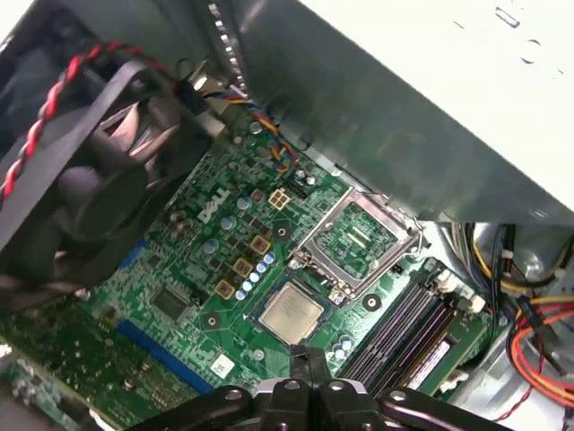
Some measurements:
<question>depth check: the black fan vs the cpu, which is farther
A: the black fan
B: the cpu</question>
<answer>B</answer>
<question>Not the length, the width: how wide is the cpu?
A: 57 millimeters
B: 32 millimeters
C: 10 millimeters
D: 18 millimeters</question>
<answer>B</answer>
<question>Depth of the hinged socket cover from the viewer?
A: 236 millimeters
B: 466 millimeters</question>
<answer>A</answer>
